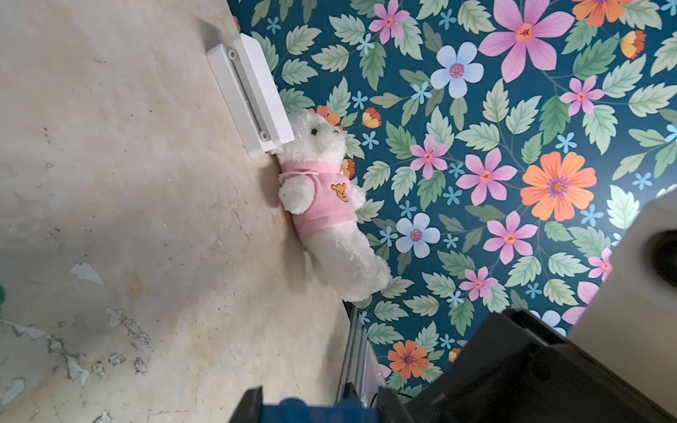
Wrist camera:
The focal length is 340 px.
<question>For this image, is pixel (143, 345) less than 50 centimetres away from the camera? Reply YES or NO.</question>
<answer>YES</answer>
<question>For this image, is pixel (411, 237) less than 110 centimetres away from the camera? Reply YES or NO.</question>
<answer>YES</answer>
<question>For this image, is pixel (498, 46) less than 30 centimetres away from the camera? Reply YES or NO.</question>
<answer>NO</answer>
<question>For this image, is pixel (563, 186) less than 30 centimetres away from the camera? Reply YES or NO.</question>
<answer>NO</answer>
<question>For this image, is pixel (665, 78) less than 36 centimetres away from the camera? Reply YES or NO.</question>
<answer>NO</answer>
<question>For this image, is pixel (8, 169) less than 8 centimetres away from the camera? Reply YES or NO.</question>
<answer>NO</answer>
